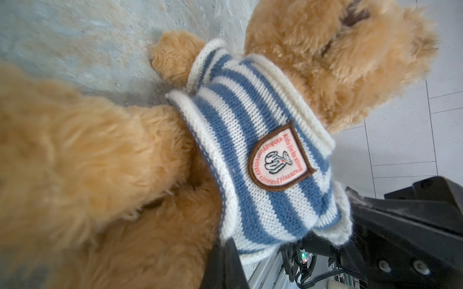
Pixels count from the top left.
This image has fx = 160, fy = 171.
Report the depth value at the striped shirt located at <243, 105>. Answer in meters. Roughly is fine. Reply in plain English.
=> The striped shirt located at <243, 105> is at a depth of 0.09 m.
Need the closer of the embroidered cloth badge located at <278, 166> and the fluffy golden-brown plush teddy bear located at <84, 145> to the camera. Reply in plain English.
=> Out of the embroidered cloth badge located at <278, 166> and the fluffy golden-brown plush teddy bear located at <84, 145>, closest to the camera is the fluffy golden-brown plush teddy bear.
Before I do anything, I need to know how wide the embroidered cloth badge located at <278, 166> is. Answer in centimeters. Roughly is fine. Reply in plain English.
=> Side to side, the width of the embroidered cloth badge located at <278, 166> is about 3 cm.
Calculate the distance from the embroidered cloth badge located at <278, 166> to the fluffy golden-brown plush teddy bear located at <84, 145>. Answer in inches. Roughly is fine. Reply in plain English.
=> distance from the embroidered cloth badge located at <278, 166> to the fluffy golden-brown plush teddy bear located at <84, 145> is roughly 3 in
